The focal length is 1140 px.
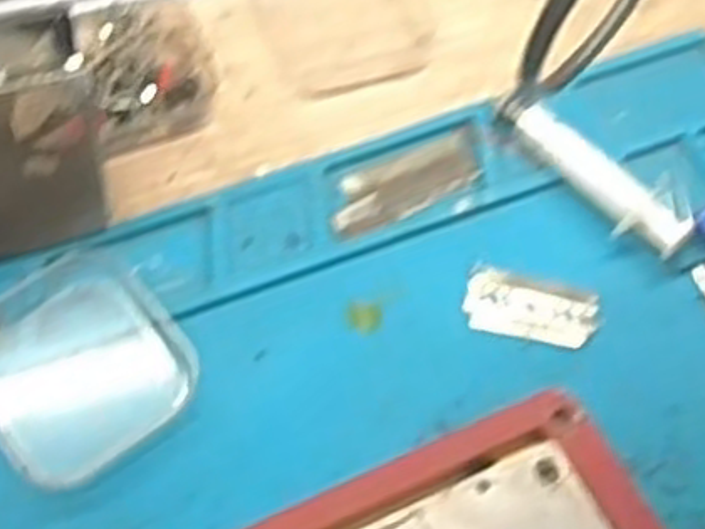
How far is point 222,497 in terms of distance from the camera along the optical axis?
349 mm

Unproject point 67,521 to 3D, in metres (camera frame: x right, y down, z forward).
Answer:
(-0.084, 0.076, 0.332)

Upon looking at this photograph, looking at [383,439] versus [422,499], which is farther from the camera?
[383,439]

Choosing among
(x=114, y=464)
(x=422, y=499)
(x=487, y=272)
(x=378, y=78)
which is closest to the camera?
(x=422, y=499)

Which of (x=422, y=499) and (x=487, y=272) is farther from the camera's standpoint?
(x=487, y=272)

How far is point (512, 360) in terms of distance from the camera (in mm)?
374

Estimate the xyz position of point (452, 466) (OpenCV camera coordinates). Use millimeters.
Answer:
(26, 53, 300)

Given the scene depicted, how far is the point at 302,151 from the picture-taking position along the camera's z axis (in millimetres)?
413

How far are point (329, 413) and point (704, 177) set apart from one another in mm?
161

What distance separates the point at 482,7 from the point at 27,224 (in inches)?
7.88

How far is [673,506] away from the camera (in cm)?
35.1

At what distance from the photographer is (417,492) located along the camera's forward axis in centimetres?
29.5

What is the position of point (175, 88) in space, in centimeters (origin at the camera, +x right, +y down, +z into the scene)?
(-6.4, -6.4, 41.2)

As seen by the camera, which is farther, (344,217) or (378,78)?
(378,78)

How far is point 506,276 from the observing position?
0.387 metres

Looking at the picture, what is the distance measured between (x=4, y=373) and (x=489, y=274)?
0.530 ft

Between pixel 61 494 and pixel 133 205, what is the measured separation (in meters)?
0.110

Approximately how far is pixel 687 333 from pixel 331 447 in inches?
4.90

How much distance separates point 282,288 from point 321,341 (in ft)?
0.073

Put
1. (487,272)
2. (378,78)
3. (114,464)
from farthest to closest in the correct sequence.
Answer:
(378,78), (487,272), (114,464)

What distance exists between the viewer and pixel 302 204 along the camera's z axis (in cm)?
39.3

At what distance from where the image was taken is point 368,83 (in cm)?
43.4

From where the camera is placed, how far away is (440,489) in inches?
11.39
